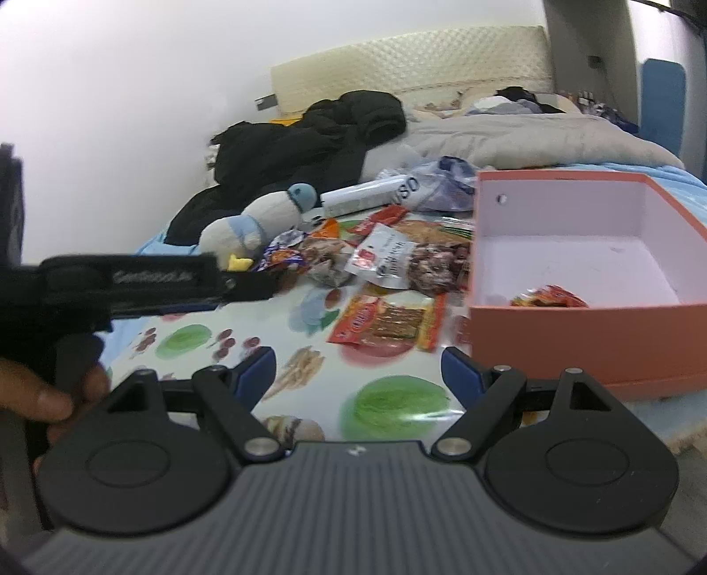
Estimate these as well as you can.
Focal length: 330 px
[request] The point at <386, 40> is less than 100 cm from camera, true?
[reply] no
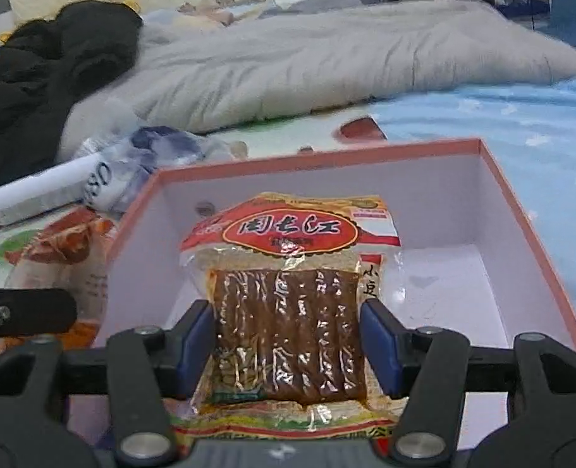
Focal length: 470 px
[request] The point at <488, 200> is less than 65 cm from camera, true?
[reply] yes
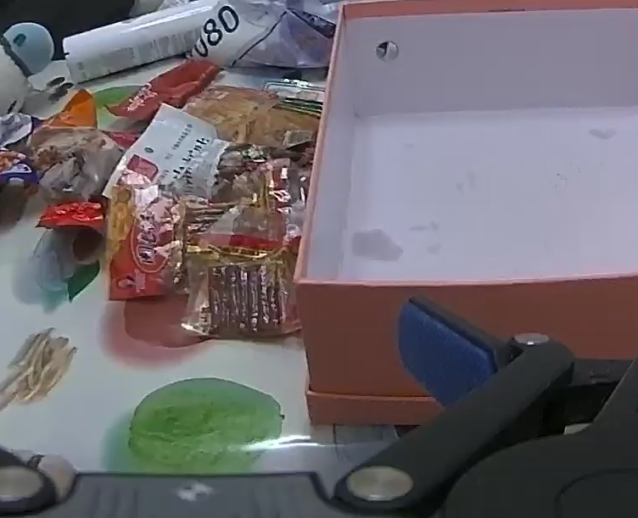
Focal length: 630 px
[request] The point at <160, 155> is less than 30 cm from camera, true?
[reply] no
